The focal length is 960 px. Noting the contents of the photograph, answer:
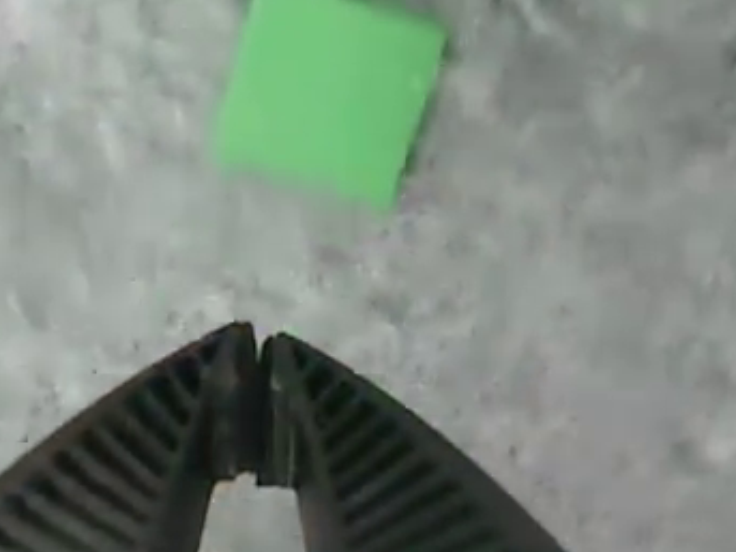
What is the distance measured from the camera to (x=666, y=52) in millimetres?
181

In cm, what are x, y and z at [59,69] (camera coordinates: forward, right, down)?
(17.8, -5.8, -3.9)

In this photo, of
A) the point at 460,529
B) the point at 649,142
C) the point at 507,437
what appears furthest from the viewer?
the point at 507,437

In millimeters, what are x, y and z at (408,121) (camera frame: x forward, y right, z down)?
(174, 7, -28)

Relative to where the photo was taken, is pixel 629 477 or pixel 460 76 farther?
pixel 629 477

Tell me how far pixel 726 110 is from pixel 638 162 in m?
0.02

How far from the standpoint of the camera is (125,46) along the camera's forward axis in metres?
0.18

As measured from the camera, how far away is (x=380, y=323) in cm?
19.9

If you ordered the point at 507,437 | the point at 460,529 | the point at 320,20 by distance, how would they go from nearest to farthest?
the point at 460,529 < the point at 320,20 < the point at 507,437

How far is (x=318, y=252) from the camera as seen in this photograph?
193mm

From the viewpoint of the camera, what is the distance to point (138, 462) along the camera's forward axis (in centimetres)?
9.9

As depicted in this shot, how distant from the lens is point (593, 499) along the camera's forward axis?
21.5 cm

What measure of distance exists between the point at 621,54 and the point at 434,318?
0.206 ft

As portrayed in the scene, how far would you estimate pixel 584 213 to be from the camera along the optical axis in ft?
0.63

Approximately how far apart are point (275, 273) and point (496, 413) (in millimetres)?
55

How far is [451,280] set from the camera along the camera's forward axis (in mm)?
196

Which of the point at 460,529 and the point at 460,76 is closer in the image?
the point at 460,529

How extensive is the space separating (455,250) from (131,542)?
115mm

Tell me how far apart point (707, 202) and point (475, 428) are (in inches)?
2.58

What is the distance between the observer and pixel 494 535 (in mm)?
94

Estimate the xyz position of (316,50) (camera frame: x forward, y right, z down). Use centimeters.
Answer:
(16.9, -0.9, -4.0)

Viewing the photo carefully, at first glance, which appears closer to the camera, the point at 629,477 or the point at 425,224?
the point at 425,224

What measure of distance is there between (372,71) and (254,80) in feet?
0.07
